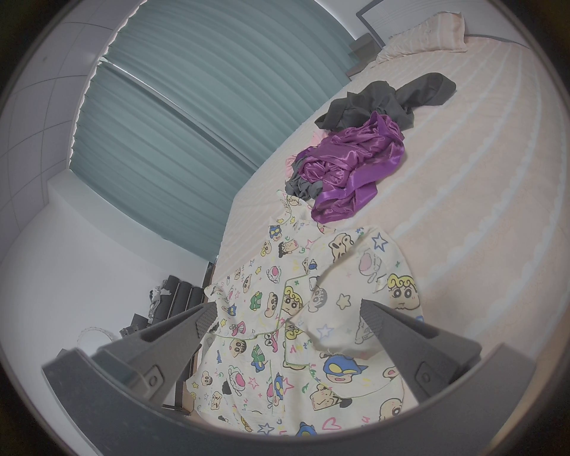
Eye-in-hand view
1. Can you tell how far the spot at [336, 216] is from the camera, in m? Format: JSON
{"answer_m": 0.29}
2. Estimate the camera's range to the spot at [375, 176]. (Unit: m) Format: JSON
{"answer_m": 0.25}
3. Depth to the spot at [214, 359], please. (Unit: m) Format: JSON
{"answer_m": 0.31}
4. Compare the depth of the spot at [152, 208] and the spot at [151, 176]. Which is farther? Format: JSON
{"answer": "spot at [152, 208]"}
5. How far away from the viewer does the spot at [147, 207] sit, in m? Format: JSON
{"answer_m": 1.57}
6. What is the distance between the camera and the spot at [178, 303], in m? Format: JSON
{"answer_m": 1.52}
